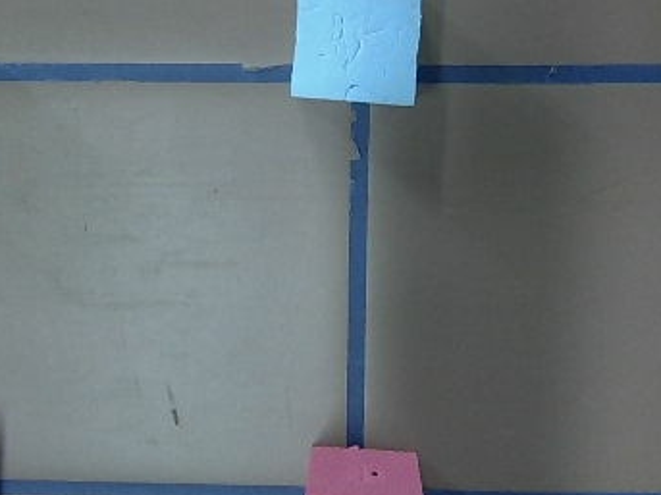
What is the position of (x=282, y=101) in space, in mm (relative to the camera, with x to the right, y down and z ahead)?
(-26, -79, 477)

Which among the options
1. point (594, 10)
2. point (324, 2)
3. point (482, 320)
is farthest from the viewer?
point (482, 320)

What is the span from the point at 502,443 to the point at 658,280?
125 millimetres

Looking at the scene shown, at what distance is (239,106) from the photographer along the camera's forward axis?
478 mm

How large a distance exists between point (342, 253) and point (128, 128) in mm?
135

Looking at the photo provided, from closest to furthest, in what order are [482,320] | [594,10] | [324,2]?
[324,2] < [594,10] < [482,320]

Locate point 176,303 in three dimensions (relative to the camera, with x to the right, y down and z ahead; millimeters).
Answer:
(-86, 31, 498)

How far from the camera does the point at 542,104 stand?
0.47 metres

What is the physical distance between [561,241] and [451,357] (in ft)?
0.29

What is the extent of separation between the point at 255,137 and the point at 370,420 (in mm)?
172

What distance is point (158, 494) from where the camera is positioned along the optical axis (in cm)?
51.9

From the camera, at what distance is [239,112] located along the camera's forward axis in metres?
0.48

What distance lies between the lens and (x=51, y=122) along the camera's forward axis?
480 mm

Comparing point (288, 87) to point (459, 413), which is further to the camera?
point (459, 413)

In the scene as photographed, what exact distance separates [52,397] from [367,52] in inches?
10.49

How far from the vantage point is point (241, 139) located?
0.48m

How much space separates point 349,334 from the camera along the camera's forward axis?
50.0 cm

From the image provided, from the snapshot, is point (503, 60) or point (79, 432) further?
point (79, 432)

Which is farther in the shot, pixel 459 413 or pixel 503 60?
pixel 459 413

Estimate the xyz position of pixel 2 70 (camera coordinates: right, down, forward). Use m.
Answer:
(-0.178, -0.096, 0.475)

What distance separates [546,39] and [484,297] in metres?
0.14

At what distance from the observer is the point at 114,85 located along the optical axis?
1.563ft

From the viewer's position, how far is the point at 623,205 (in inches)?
19.08
